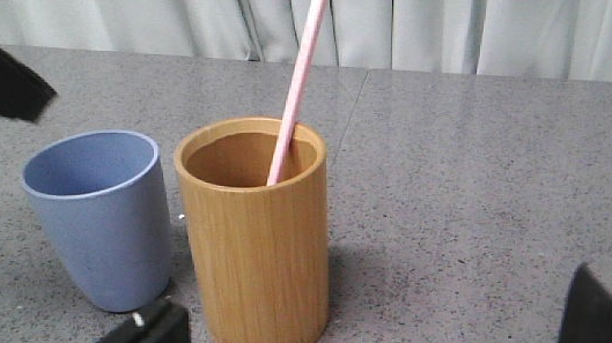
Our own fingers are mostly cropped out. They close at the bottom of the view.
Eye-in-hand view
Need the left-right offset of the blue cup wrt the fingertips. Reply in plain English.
Around 6.0in to the left.
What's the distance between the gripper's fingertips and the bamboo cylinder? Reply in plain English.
I estimate 7.6in.
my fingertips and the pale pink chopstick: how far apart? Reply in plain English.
Around 9.1in, I'd say.
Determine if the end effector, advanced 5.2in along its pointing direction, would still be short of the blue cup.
Yes
